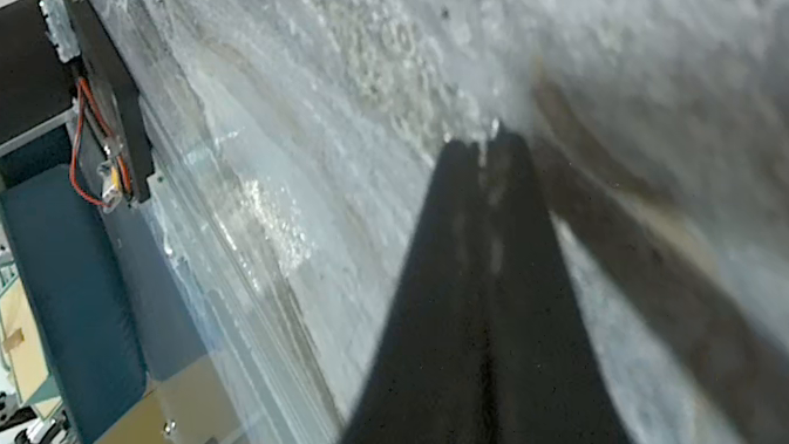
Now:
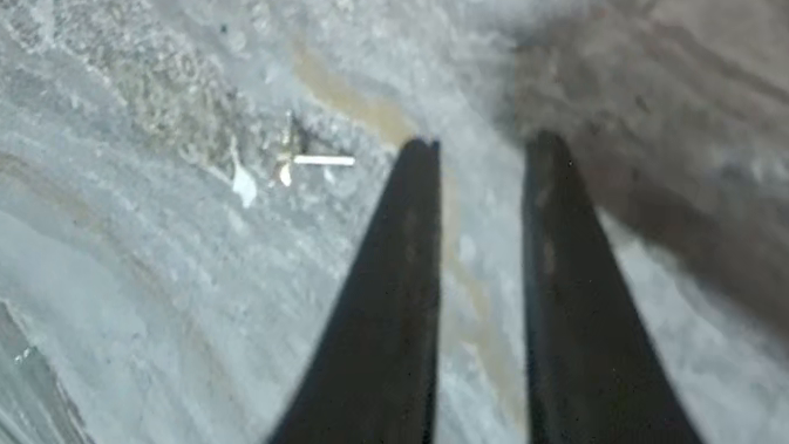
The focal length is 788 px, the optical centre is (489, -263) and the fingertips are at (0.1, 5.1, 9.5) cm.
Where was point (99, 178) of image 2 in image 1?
[314, 110]
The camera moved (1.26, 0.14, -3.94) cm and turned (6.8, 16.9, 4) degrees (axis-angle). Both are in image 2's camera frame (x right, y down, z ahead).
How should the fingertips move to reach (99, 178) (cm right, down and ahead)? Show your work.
In image 1: (314, 110)
Lens distortion: small
Corrected for the turn = (314, 110) rotated by (-6.8, -16.9, -4) degrees = (57, 310)
Disparity in y = 310 - 178 = 132 px
Pixels from centre = 310 - (-263) = 573 px
Depth = (focal length * move down - pixels from centre * move ahead) / disparity = (788 * 0.14 - 573 * (-3.94)) / 132 = (110.32 - (-2257.62)) / 132 = 2367.94 / 132 = 17.9 cm
Right of the camera ≈ -8.9 cm
Down from the camera ≈ 9.3 cm
Offset = (right, down, depth) - fingertips = (-8.9, 9.3, 17.9) - (0.1, 5.1, 9.5) = (-9.0, 4.2, 8.4) cm
Between the fingers? no
